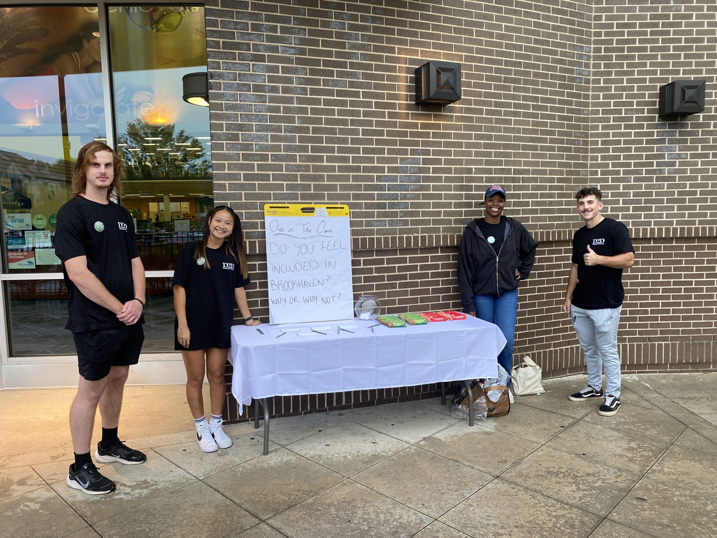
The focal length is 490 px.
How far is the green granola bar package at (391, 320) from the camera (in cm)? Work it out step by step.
Opposite edges: (378, 321), (404, 321)
Real span ≈ 22.6 cm
Span in pixels = 404 - 378 = 26 px
Distance = focal length * real span / span in pixels = 490 * 22.6 / 26 = 425.9 cm
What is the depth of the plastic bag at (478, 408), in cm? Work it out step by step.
Opposite edges: (451, 415), (486, 403)
Real span ≈ 33.8 cm
Span in pixels = sqrt((486 - 451)^2 + (415 - 403)^2) = 37 px
Distance = focal length * real span / span in pixels = 490 * 33.8 / 37 = 447.6 cm
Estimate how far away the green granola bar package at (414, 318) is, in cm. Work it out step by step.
Opposite edges: (398, 315), (428, 322)
Real span ≈ 27.0 cm
Span in pixels = sqrt((428 - 398)^2 + (322 - 315)^2) = 31 px
Distance = focal length * real span / span in pixels = 490 * 27.0 / 31 = 426.8 cm
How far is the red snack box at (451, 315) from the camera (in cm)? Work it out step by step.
Opposite edges: (439, 312), (466, 318)
Real span ≈ 26.4 cm
Span in pixels = sqrt((466 - 439)^2 + (318 - 312)^2) = 28 px
Distance = focal length * real span / span in pixels = 490 * 26.4 / 28 = 462.0 cm
